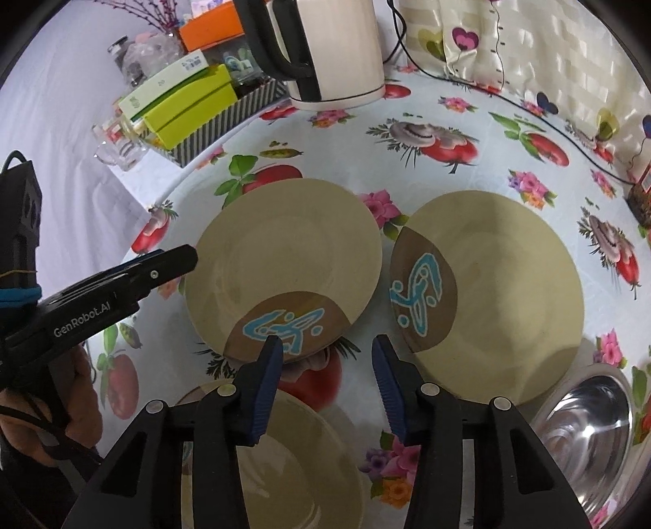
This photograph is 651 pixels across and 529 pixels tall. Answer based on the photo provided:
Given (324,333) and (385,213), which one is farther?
(385,213)

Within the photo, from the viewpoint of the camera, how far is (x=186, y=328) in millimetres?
181

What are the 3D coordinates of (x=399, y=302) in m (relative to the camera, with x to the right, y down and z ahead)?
(0.041, 0.014, 0.135)

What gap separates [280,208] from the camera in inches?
7.58

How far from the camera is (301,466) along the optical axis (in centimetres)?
11.6

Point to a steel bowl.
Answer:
(589,427)

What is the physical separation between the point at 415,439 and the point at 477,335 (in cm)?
9.4

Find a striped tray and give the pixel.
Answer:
(211,126)

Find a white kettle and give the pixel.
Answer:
(325, 48)

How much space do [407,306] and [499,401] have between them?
0.078 meters

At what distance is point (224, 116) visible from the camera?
30.0cm

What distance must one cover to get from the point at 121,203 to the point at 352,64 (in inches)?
38.54

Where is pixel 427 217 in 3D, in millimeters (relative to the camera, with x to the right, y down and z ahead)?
(70, -41, 156)

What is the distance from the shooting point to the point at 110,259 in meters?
0.778

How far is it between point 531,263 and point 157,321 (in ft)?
1.019

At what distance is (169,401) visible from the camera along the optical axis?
15.5 centimetres

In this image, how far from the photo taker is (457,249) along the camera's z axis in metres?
0.150

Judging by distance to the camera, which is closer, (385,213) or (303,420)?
(303,420)

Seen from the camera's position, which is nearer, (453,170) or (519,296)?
(519,296)

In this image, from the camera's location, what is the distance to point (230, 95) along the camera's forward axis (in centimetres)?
30.8
